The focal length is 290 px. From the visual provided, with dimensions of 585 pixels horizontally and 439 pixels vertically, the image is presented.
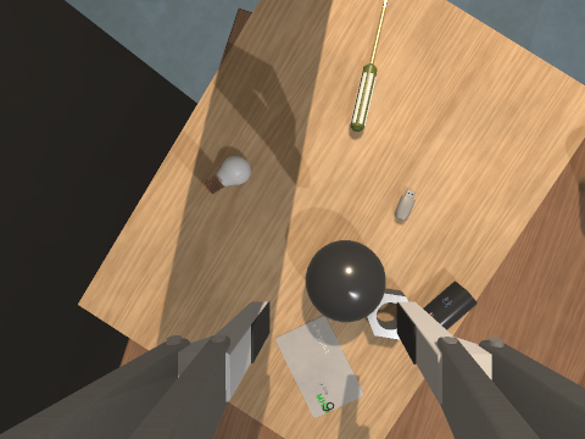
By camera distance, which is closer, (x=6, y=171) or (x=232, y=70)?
(x=232, y=70)

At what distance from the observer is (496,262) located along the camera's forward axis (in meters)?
0.251

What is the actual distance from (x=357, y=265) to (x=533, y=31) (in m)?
1.431

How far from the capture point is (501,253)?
25.0 cm

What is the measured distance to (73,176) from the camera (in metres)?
0.602

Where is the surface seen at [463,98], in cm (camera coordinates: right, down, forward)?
(16.0, -11.2, 25.2)

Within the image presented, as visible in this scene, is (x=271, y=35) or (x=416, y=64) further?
(x=271, y=35)

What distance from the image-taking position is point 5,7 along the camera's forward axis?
0.422m

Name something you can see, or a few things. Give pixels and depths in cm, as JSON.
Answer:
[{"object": "bulb", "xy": [229, 174], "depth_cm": 26.4}, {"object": "plug", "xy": [405, 205], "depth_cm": 25.5}, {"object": "card", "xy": [319, 366], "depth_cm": 28.0}, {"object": "battery", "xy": [450, 305], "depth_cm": 23.6}, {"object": "screwdriver", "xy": [367, 83], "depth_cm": 25.3}, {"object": "ball", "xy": [345, 281], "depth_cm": 20.9}]

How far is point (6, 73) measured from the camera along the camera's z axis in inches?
17.70

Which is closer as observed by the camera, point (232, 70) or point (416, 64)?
point (416, 64)

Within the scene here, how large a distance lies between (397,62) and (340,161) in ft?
0.344

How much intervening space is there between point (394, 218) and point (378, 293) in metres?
0.081

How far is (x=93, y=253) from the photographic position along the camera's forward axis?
720 millimetres

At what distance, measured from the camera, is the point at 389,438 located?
272mm

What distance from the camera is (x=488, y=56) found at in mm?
248

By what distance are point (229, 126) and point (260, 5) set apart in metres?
0.116

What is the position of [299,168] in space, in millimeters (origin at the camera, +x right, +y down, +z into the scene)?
(10, -48, 278)
